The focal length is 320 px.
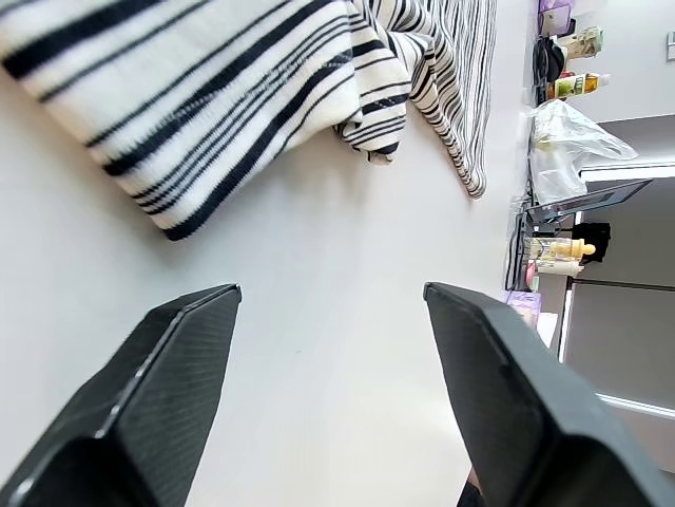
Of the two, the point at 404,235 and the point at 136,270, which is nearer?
the point at 136,270

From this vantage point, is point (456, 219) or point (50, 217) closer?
point (50, 217)

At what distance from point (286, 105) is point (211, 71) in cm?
2.3

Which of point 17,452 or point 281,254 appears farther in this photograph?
point 281,254

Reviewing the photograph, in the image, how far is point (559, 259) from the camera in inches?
44.70

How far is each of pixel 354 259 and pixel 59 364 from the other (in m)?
0.122

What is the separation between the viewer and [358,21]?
0.112m

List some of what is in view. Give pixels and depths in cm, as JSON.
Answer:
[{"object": "sleeve hem", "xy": [211, 95], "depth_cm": 7.8}]

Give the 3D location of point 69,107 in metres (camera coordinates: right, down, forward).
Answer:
(-0.051, -0.031, 0.060)

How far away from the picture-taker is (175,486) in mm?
66

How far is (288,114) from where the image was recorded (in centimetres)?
9.5

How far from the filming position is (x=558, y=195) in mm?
821

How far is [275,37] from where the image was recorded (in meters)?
0.087

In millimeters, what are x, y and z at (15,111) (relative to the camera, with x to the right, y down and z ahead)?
(-63, -32, 62)

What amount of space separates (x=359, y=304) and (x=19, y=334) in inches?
5.25

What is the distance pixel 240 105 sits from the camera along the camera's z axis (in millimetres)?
84

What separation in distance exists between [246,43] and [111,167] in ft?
0.152

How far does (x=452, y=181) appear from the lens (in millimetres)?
279
